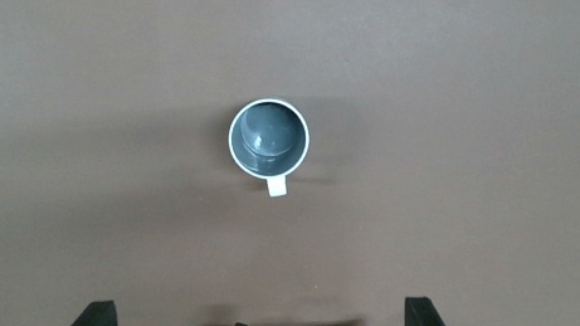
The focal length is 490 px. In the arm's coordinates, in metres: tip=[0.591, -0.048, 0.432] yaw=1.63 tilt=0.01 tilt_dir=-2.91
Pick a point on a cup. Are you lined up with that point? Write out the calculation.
Cup: at (269, 135)
Going straight down, the gripper lands at: (282, 139)
Gap right in the picture ≈ -0.015 m
Gap up in the picture ≈ 0.006 m
Picture right, in the arm's axes = (cos(yaw), sin(yaw)) = (cos(1.63), sin(1.63)) = (-0.059, 0.998)
Picture up, in the arm's axes = (-sin(yaw), cos(yaw)) = (-0.998, -0.059)
Move = gap right × picture right + gap up × picture up = -0.015 × (-0.059, 0.998) + 0.006 × (-0.998, -0.059) = (-0.005, -0.015) m
Target = tip + move = (0.591, -0.048) + (-0.005, -0.015) = (0.586, -0.063) m
Length of the move = √((-0.005)² + (-0.015)²) = 0.016 m
Lined up (within 0.02 m)? 0.016 < 0.02, so yes
